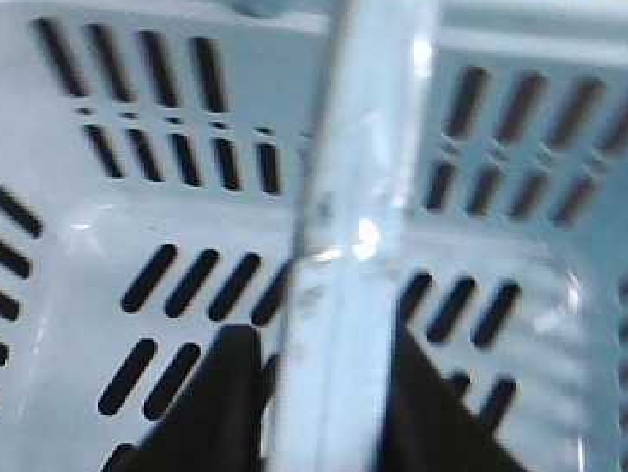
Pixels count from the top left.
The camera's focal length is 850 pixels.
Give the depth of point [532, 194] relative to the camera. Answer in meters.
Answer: approx. 0.322 meters
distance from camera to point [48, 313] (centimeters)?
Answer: approx. 34.8 centimeters
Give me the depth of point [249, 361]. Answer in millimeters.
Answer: approx. 104 millimeters
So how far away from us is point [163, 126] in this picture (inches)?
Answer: approx. 11.8 inches
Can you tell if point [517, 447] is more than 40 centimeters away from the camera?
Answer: nope
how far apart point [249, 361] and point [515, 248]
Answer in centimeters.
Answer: approx. 26.1 centimeters
